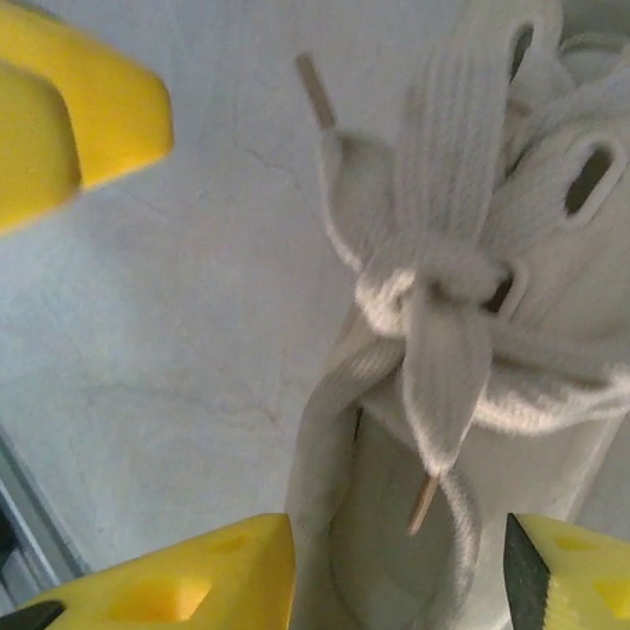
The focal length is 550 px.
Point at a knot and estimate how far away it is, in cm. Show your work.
Position in the image: (445, 265)
Opposite edges: (359, 302), (483, 252)
Span in the image = sqrt((483 - 359)^2 + (302 - 252)^2) = 134 px
Real span: about 2.4 cm
Distance from the camera = focal length * real span / span in the image = 550 * 2.4 / 134 = 9.9 cm
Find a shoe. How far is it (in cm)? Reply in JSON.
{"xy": [579, 167], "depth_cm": 11.3}
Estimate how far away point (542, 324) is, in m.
0.108
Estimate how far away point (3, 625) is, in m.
0.060
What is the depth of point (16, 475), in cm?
32.1
